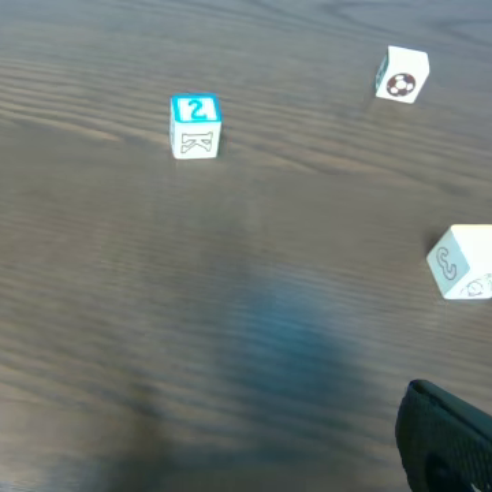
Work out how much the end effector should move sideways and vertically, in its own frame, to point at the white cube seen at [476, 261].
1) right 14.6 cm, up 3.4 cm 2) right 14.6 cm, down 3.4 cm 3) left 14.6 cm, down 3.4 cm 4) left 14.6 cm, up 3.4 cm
2
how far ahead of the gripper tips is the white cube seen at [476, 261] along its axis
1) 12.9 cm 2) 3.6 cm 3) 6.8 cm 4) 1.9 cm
1
